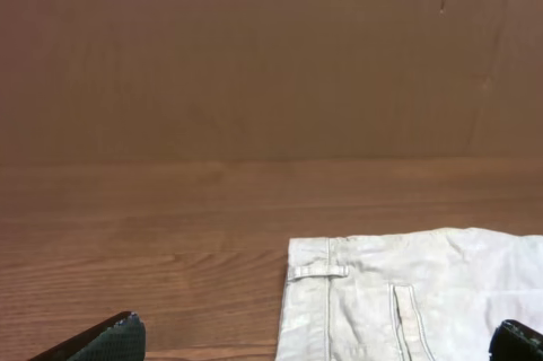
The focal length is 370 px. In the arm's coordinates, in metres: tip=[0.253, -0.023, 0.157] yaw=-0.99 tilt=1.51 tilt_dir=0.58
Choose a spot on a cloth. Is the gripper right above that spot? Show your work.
Cloth: pixel (399, 304)
Spot straight below the gripper: below the image
Gap right in the image: about 0.077 m
Gap up in the image: about 0.180 m
Image right, in the arm's axes = (cos(yaw), sin(yaw)) = (cos(-0.99), sin(-0.99)) = (0.549, -0.836)
Image up, in the arm's axes = (-sin(yaw), cos(yaw)) = (0.836, 0.549)
Move = gap right * image right + gap up * image up = 0.077 * (0.549, -0.836) + 0.180 * (0.836, 0.549) = (0.193, 0.034) m
New position = tip + move = (0.253, -0.023) + (0.193, 0.034) = (0.446, 0.011) m
Length of the move = sqrt(0.193^2 + 0.034^2) = 0.196 m
Lined up (within 0.02 m)? 0.196 >= 0.02, so no
